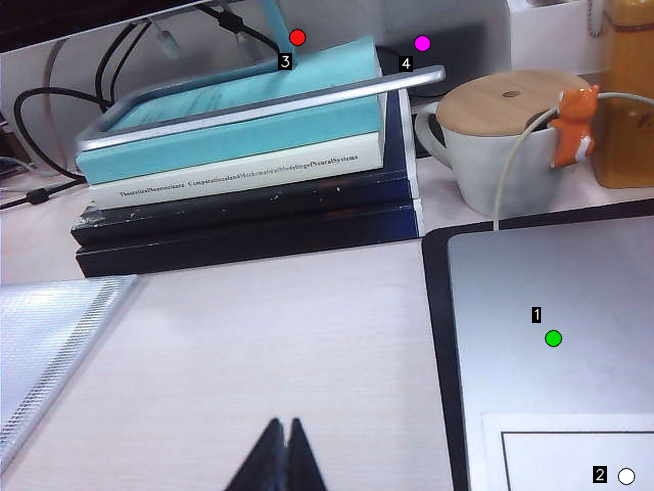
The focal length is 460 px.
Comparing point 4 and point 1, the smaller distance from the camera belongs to point 1.
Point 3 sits 21.6 in from the camera.
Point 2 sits 6.6 in from the camera.
